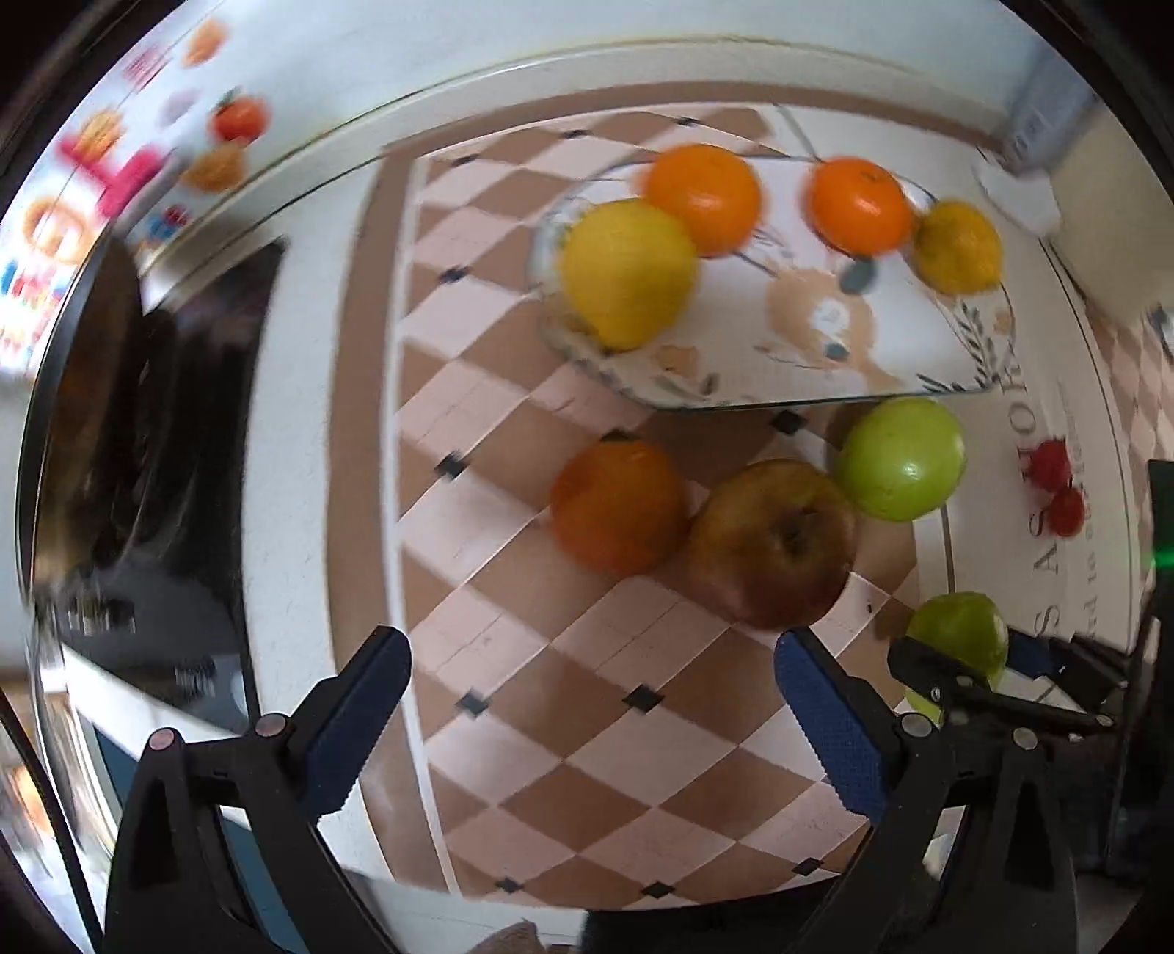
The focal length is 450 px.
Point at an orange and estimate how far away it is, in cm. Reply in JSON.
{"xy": [621, 505], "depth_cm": 15.5}
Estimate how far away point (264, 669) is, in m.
0.224
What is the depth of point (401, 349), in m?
0.236
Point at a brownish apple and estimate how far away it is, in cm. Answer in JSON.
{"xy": [771, 543], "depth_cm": 14.0}
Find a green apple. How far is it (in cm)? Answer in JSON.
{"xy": [902, 458], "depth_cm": 14.3}
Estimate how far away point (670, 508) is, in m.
0.160
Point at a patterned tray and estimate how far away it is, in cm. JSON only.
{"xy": [843, 366], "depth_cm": 18.7}
